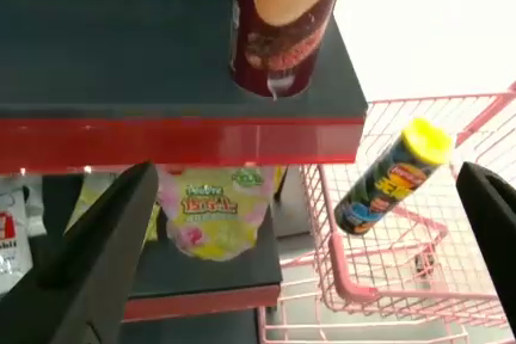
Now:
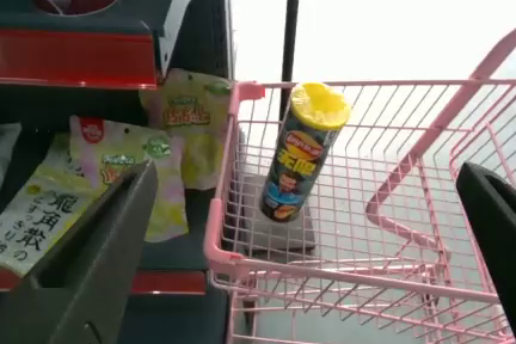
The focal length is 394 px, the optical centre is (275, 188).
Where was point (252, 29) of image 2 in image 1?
hidden
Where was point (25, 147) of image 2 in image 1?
hidden
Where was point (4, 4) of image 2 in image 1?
[213, 88]
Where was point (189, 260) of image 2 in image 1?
[262, 276]
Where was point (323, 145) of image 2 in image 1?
[428, 175]
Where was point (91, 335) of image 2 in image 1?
on the gripper
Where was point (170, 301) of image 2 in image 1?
hidden
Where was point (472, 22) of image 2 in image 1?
out of view
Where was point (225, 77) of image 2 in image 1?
hidden
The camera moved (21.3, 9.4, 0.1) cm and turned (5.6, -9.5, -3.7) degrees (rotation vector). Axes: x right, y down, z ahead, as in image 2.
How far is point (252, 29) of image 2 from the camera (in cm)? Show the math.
Match in image 1: hidden, so can't triangulate
Depth ~ 204.5 cm
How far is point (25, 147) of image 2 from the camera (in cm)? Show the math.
Match in image 1: hidden, so can't triangulate
Depth ~ 75.2 cm
